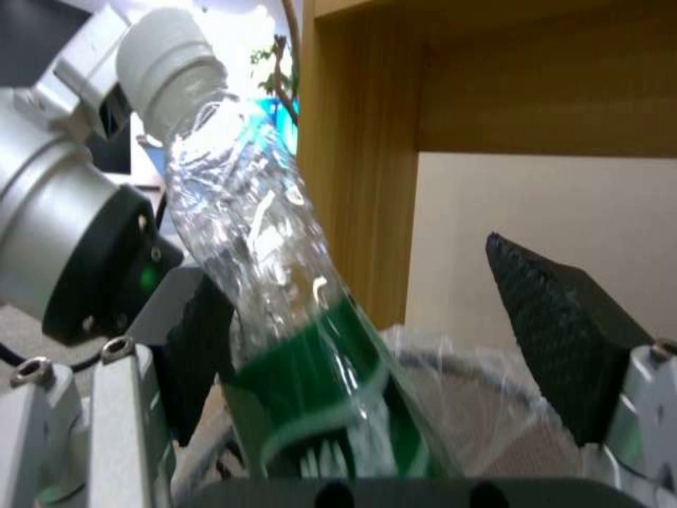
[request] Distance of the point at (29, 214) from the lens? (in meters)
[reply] 0.140m
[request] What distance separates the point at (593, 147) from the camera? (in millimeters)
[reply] 563mm
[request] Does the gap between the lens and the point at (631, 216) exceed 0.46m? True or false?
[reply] true
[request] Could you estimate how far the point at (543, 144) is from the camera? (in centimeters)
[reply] 61.1cm
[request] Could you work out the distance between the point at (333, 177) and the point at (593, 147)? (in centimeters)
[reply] 43.8cm
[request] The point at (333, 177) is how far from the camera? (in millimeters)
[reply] 561mm
